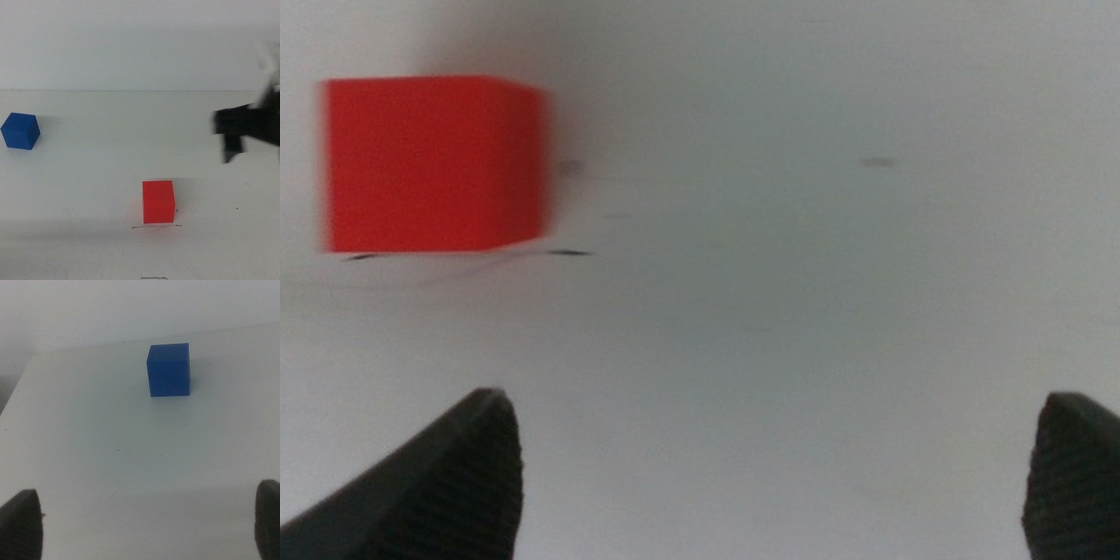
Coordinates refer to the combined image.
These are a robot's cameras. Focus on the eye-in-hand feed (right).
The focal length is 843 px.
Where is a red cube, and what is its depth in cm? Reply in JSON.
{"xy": [435, 163], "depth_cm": 23.4}
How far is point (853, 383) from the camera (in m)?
0.292
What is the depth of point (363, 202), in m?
0.236
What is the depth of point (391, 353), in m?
0.307
